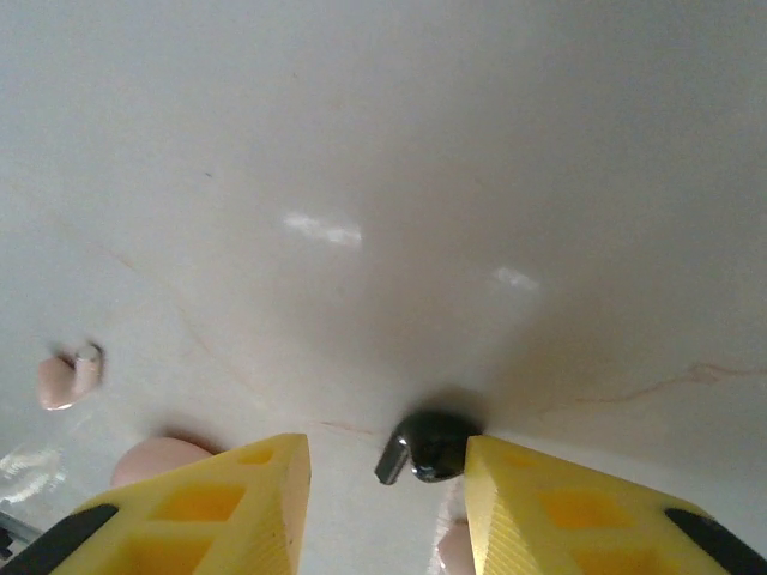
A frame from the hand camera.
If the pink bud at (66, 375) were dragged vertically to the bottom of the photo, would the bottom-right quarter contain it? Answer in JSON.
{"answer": "no"}
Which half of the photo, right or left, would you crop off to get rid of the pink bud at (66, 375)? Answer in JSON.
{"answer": "left"}
